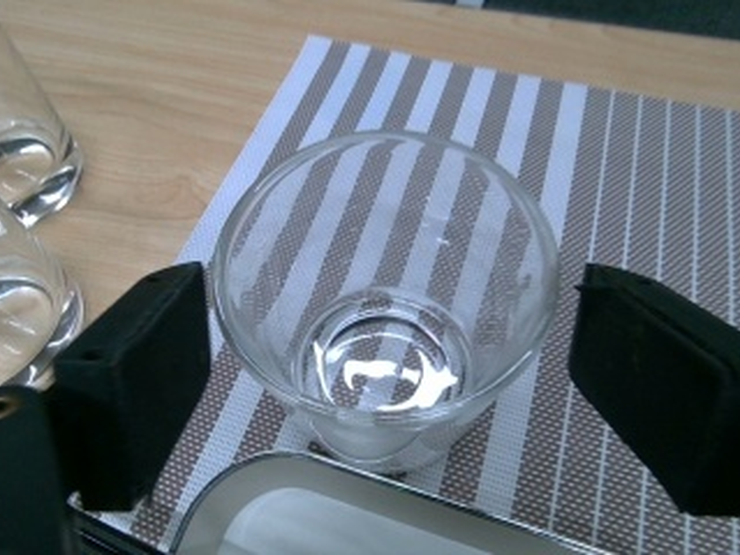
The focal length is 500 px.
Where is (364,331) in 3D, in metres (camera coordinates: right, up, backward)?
(-0.002, -0.020, -0.185)

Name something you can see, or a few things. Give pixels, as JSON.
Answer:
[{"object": "glass", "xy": [385, 292]}]

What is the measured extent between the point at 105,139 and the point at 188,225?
0.078m

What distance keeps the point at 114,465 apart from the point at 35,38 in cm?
33.7

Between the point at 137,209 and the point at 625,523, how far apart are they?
0.735 feet

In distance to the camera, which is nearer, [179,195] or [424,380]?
[424,380]

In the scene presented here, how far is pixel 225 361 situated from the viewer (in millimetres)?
186

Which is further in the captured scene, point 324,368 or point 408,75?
point 408,75

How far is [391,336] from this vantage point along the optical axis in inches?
7.41

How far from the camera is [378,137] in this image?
126mm

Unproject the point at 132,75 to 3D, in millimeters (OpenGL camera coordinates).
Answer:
(-133, 113, -274)

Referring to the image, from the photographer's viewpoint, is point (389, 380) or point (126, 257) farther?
point (126, 257)

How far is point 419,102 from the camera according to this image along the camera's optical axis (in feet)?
0.828

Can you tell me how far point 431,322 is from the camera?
0.182 m

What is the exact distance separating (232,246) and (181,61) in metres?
0.226

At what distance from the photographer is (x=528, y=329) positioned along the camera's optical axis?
92 mm

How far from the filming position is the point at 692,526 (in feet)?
0.509

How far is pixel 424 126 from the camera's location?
24.4 centimetres
